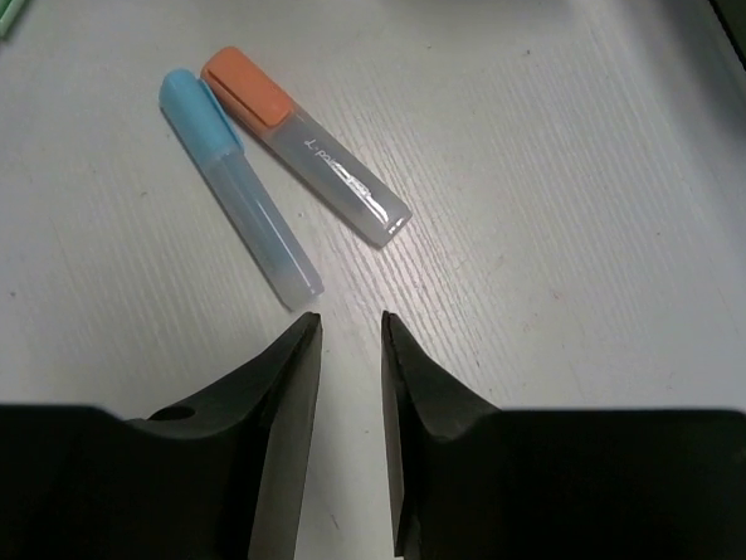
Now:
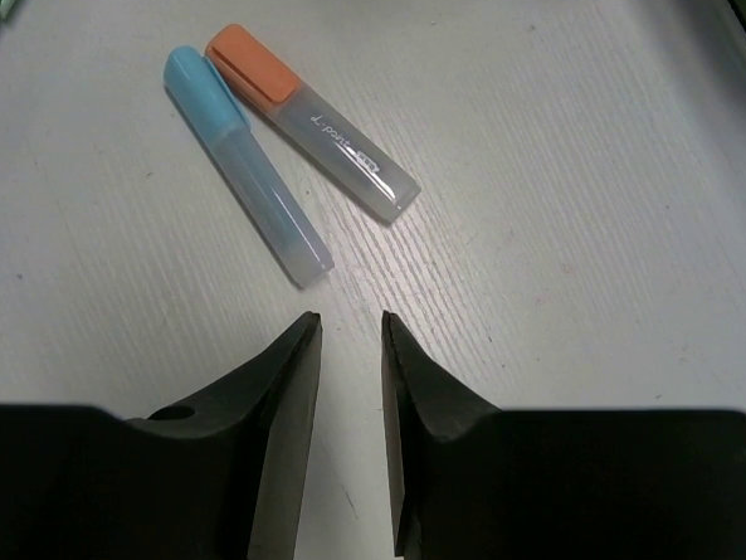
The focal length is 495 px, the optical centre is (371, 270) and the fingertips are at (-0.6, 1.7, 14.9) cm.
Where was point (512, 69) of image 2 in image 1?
[507, 94]
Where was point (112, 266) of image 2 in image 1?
[105, 285]
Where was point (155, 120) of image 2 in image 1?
[150, 140]
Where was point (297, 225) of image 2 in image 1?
[288, 249]
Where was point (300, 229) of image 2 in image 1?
[291, 253]
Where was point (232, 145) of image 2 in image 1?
[225, 169]
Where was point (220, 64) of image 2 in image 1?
[216, 87]
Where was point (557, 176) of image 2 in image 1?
[549, 202]
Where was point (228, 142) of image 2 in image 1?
[221, 166]
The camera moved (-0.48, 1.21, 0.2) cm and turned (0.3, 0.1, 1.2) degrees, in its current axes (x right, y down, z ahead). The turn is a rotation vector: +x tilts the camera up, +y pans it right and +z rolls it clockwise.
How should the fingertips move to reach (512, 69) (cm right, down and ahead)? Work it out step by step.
In image 1: (507, 94)
Lens distortion: small
Corrected for the turn = (507, 94) rotated by (-0.3, -0.1, -1.2) degrees = (502, 94)
Shift in y = 94 - 69 = 25 px
Pixels from centre = 94 - 270 = -176 px
Depth = (focal length · move down - pixels from centre · move ahead) / shift = (495 · 1.21 - (-176) · 0.2) / 25 = (598.95 - (-35.2)) / 25 = 634.15 / 25 = 25.4 cm
Right of the camera = (x - centre x) · depth / focal length = (512 - 371) · 25.4 / 495 = 7.2 cm
Down from the camera = (y - centre y) · depth / focal length = (69 - 270) · 25.4 / 495 = -10.3 cm
From the fingertips = (right, down, depth) - fingertips = (7.2, -10.3, 25.4) - (-0.6, 1.7, 14.9) = (7.8, -12.0, 10.5) cm
Would closing now pinch that exact spot? no
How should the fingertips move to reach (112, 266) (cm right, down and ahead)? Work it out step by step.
In image 1: (105, 285)
Lens distortion: small
Corrected for the turn = (105, 285) rotated by (-0.3, -0.1, -1.2) degrees = (104, 293)
Shift in y = 293 - 266 = 27 px
Pixels from centre = 293 - 270 = 23 px
Depth = (focal length · move down - pixels from centre · move ahead) / shift = (495 · 1.21 - 23 · 0.2) / 27 = (598.95 - 4.6) / 27 = 594.35 / 27 = 22.0 cm
Right of the camera = (x - centre x) · depth / focal length = (112 - 371) · 22.0 / 495 = -11.5 cm
Down from the camera = (y - centre y) · depth / focal length = (266 - 270) · 22.0 / 495 = -0.2 cm
From the fingertips = (right, down, depth) - fingertips = (-11.5, -0.2, 22.0) - (-0.6, 1.7, 14.9) = (-10.9, -1.9, 7.1) cm
Would closing now pinch that exact spot? no
